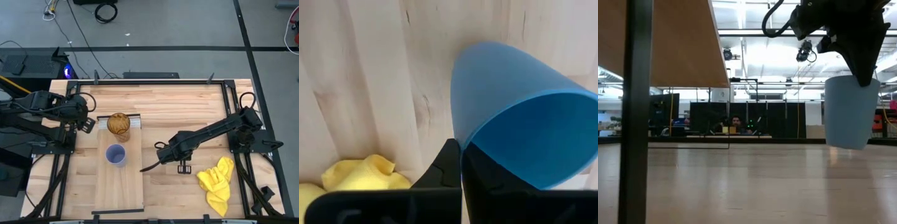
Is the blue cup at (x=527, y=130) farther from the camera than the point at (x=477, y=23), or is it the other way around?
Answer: The point at (x=477, y=23)
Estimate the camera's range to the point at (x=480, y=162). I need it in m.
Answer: Roughly 0.077 m
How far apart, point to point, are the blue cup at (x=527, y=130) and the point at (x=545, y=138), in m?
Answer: Roughly 0.014 m
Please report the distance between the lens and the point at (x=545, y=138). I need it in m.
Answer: Roughly 0.138 m
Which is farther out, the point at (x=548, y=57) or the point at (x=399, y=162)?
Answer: The point at (x=399, y=162)
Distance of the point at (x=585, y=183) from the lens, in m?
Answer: Roughly 0.298 m
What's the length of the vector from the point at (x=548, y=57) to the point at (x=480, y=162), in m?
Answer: Roughly 0.164 m
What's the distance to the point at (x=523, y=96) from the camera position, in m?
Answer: Roughly 0.083 m
